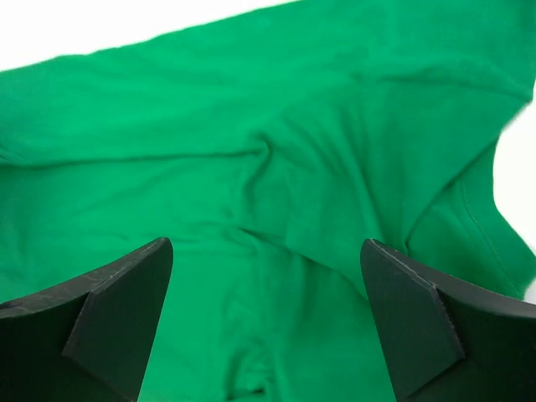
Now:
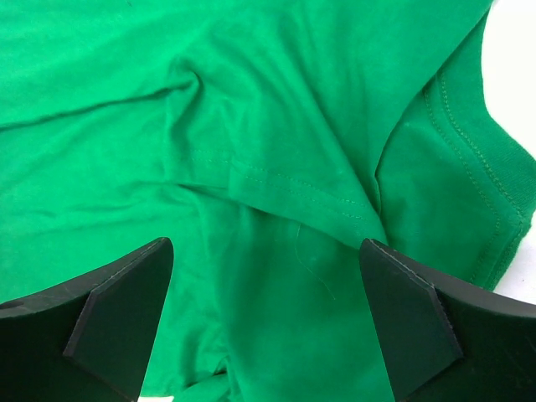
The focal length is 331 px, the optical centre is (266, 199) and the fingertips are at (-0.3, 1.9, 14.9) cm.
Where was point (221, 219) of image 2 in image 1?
[275, 262]
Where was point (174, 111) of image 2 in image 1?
[248, 171]
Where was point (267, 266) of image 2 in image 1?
[310, 306]
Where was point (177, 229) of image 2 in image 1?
[233, 264]
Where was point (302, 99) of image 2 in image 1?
[354, 177]
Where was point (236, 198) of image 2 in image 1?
[290, 247]
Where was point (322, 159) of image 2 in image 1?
[363, 224]
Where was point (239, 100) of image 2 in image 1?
[302, 169]
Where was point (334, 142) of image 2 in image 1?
[373, 212]
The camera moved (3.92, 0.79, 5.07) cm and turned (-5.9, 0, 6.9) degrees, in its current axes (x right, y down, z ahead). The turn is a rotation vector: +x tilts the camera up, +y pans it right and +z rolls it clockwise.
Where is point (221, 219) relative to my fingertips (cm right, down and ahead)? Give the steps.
Match in image 1: (275, 262)
Lens distortion: small
Corrected for the turn = (275, 262) rotated by (5.9, 0, -6.9) degrees = (280, 226)
Parallax in x = 280 - 221 = 59 px
Pixels from centre = 280 - 266 = 14 px
Depth = (focal length * move right - pixels from centre * move ahead) / parallax = (331 * 3.92 - 14 * 5.07) / 59 = (1297.52 - 70.98) / 59 = 1226.54 / 59 = 20.8 cm
Right of the camera = (x - centre x) * depth / focal length = (221 - 266) * 20.8 / 331 = -2.8 cm
Down from the camera = (y - centre y) * depth / focal length = (219 - 199) * 20.8 / 331 = 1.3 cm
Offset = (right, down, depth) - fingertips = (-2.8, 1.3, 20.8) - (-0.3, 1.9, 14.9) = (-2.5, -0.6, 5.9) cm
Is that point where the fingertips would close? no
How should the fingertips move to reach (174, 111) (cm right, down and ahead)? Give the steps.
Match in image 1: (248, 171)
Lens distortion: small
Corrected for the turn = (248, 171) rotated by (5.9, 0, -6.9) degrees = (242, 139)
Parallax in x = 242 - 174 = 68 px
Pixels from centre = 242 - 266 = -24 px
Depth = (focal length * move right - pixels from centre * move ahead) / parallax = (331 * 3.92 - (-24) * 5.07) / 68 = (1297.52 - (-121.68)) / 68 = 1419.2 / 68 = 20.9 cm
Right of the camera = (x - centre x) * depth / focal length = (174 - 266) * 20.9 / 331 = -5.8 cm
Down from the camera = (y - centre y) * depth / focal length = (111 - 199) * 20.9 / 331 = -5.6 cm
Offset = (right, down, depth) - fingertips = (-5.8, -5.6, 20.9) - (-0.3, 1.9, 14.9) = (-5.5, -7.5, 6.0) cm
Is that point where the fingertips would close? no
